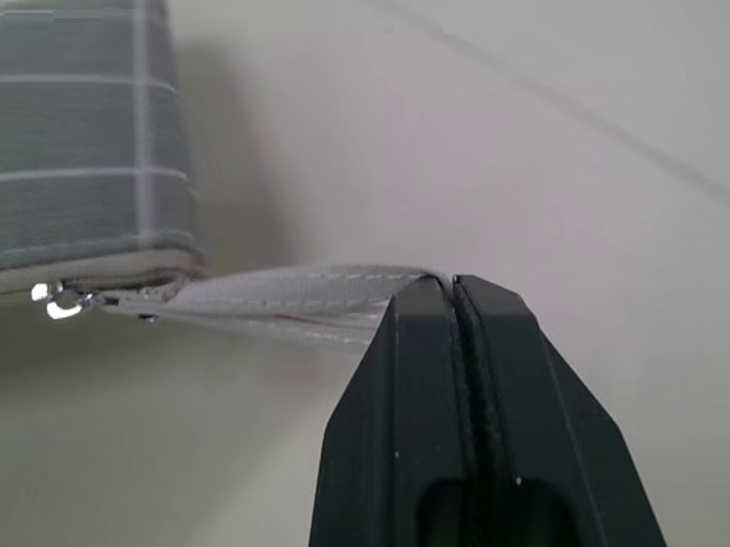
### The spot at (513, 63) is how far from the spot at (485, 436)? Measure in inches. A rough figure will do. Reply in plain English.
It comes to 9in.

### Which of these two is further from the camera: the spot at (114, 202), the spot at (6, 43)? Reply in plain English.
The spot at (6, 43) sits farther back.

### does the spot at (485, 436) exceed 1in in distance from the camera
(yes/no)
Yes

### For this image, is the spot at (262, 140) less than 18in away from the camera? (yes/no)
Yes

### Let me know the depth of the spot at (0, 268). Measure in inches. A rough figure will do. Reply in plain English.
Looks like 5in.

